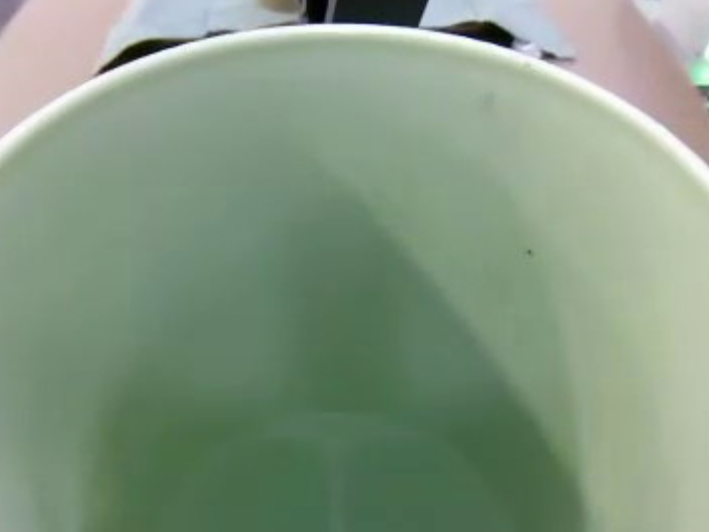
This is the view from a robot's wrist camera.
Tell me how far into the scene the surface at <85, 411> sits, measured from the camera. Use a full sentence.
Relative to the camera, the surface at <85, 411> sits at a depth of 119 millimetres.
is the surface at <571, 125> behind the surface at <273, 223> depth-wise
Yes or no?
No
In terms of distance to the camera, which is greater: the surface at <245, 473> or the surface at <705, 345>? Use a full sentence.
Comparing how far the surface at <245, 473> and the surface at <705, 345> are from the camera, the farther is the surface at <245, 473>.
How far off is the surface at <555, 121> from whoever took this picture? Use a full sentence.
The surface at <555, 121> lies at roughly 113 millimetres from the camera.
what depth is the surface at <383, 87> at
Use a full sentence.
The surface at <383, 87> appears at a camera distance of 122 millimetres.
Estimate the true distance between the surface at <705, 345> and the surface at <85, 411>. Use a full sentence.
The real-world distance between the surface at <705, 345> and the surface at <85, 411> is approximately 101 millimetres.
